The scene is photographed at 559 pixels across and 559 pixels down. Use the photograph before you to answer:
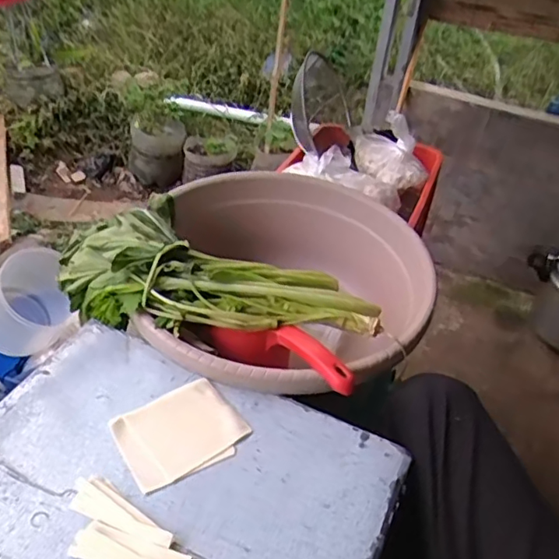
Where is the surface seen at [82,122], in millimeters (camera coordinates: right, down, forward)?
(-850, -674, 2503)

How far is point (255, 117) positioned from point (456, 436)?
203.3 centimetres

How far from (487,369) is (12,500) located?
1.611 metres

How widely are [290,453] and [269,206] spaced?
45.7cm

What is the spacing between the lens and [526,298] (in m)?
2.219

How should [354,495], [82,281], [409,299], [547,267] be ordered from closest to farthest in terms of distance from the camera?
1. [354,495]
2. [82,281]
3. [409,299]
4. [547,267]

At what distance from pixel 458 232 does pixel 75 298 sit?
1682 mm

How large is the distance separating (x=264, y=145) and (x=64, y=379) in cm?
183.3

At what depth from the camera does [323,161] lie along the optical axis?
101.4 centimetres

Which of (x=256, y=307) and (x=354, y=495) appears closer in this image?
(x=354, y=495)

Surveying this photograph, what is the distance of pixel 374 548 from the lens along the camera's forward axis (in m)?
0.514

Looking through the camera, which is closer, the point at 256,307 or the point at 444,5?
the point at 256,307

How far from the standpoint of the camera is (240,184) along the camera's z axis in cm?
90.0

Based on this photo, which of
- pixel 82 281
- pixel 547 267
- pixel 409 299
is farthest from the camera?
pixel 547 267

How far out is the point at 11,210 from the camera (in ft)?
7.150

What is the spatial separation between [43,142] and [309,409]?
2231 millimetres

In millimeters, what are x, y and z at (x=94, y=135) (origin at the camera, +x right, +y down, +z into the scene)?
(-805, -623, 2526)

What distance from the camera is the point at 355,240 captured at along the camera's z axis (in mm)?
912

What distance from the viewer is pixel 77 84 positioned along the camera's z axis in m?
2.512

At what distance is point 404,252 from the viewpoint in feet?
2.719

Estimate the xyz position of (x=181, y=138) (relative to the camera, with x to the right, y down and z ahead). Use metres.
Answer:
(-0.424, -0.607, 2.495)

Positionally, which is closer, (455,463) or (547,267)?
(455,463)

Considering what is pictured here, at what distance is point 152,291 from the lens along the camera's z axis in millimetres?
670
